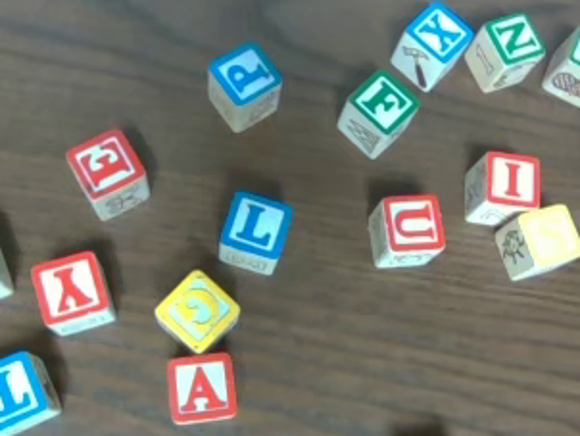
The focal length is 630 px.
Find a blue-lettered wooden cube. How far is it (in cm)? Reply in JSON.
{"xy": [244, 77], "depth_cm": 32.8}
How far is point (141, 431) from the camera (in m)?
0.310
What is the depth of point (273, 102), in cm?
34.5
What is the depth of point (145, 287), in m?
0.327
